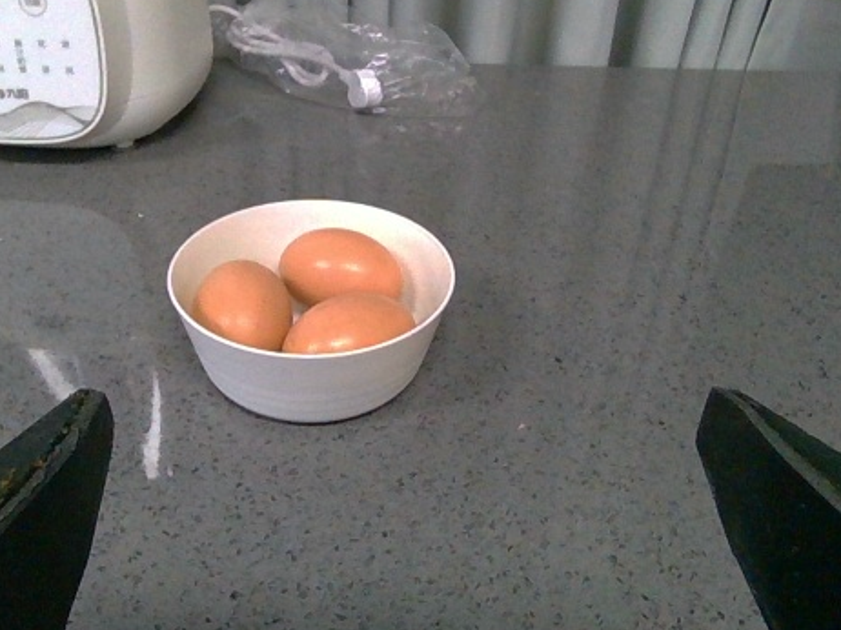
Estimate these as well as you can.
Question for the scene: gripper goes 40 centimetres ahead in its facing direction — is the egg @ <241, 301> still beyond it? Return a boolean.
False
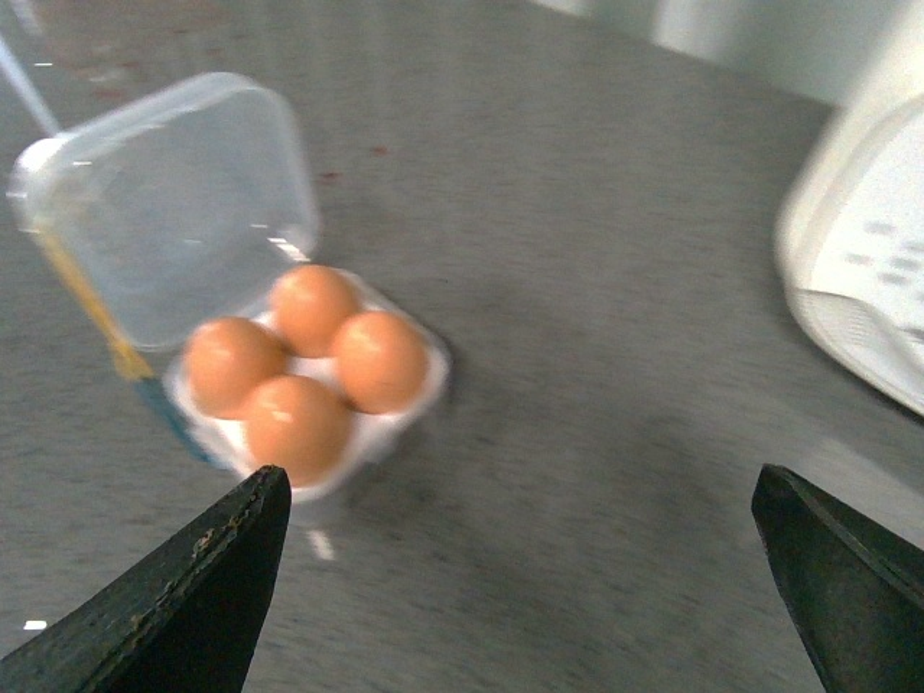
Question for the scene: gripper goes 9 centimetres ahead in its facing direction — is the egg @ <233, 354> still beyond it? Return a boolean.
True
